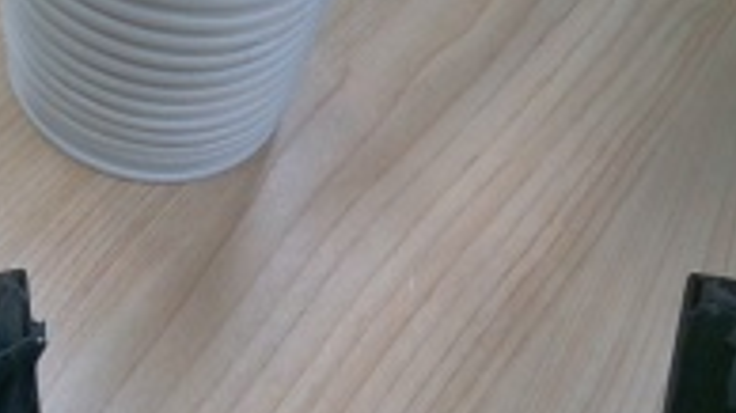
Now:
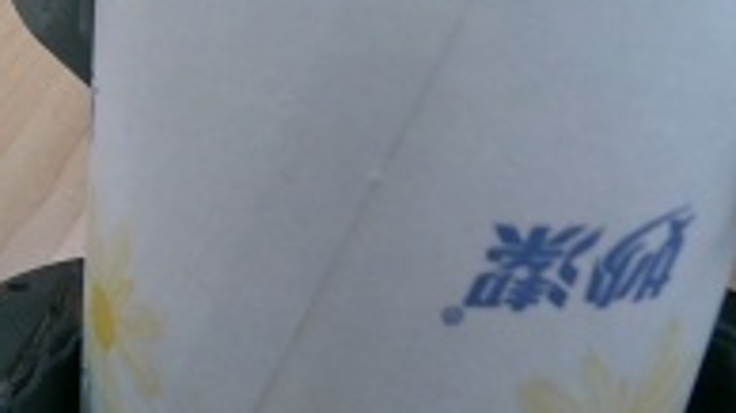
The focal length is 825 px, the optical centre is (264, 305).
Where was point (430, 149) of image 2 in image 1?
out of view
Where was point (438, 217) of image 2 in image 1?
out of view
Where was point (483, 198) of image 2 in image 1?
out of view
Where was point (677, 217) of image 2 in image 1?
out of view
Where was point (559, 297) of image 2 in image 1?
out of view
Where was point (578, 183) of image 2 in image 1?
out of view
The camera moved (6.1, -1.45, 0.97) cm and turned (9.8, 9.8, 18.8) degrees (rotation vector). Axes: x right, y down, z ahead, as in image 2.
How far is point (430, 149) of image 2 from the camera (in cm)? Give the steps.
In image 1: out of view, so can't triangulate
Estimated depth ≈ 5.4 cm
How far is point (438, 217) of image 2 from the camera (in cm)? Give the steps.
In image 1: out of view, so can't triangulate
Estimated depth ≈ 5.6 cm
